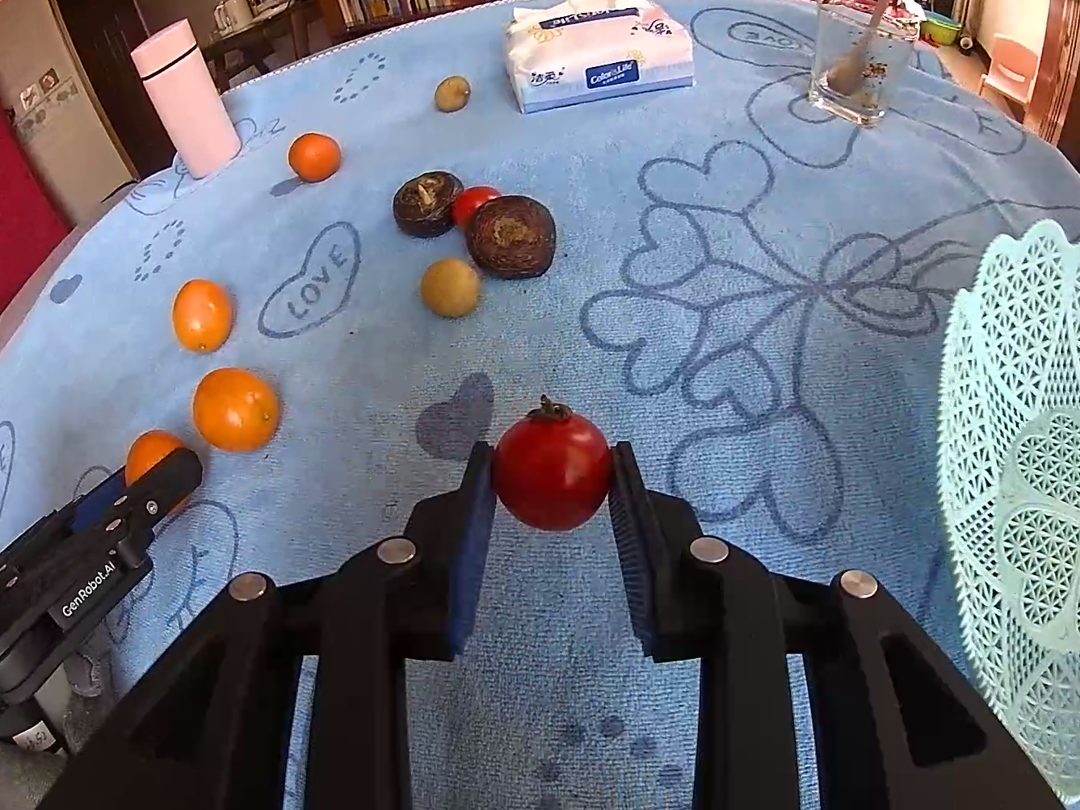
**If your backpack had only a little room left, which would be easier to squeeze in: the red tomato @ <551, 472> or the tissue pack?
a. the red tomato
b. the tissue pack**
a

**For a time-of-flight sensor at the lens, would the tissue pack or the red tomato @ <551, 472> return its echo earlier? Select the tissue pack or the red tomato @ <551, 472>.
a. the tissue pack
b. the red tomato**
b

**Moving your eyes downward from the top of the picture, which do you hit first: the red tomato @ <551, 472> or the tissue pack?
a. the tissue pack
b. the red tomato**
a

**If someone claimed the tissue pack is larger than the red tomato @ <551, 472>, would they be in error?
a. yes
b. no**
b

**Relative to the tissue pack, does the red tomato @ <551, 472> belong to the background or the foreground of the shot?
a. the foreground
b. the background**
a

